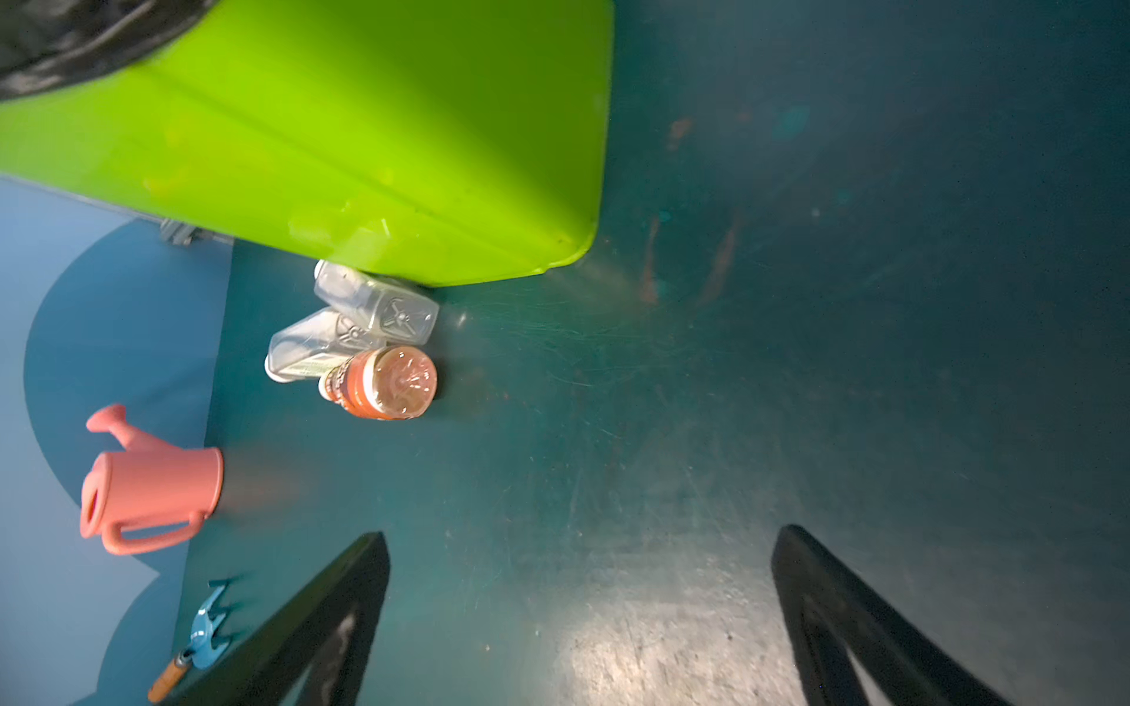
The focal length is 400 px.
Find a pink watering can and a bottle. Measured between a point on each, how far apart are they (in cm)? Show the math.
Pink watering can: pixel (155, 483), depth: about 52.0 cm
Bottle: pixel (382, 383), depth: about 31.0 cm
Difference across the image: about 42.6 cm
Depth difference = 52.0 - 31.0 = 21.0 cm
Straight-line distance = sqrt(difference across the image^2 + depth difference^2) = sqrt(42.6^2 + 21.0^2) = 47.5 cm
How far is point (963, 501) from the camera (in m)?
0.165
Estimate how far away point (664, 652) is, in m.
0.215
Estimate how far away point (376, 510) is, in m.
0.373
